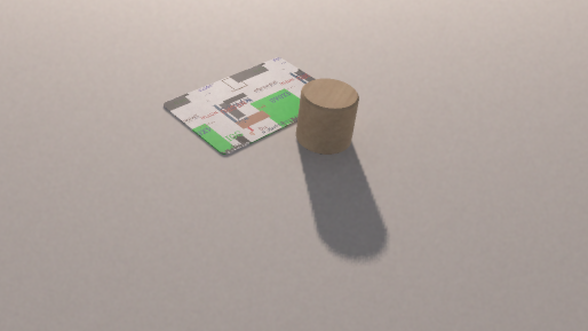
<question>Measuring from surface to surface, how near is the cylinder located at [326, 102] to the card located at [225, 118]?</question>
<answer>0.4 cm</answer>
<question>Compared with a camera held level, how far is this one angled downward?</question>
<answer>39°</answer>
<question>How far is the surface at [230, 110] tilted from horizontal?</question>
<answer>0°</answer>
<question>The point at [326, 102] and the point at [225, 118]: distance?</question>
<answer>5.8 cm</answer>
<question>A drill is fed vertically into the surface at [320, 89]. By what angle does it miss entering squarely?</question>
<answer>0°</answer>
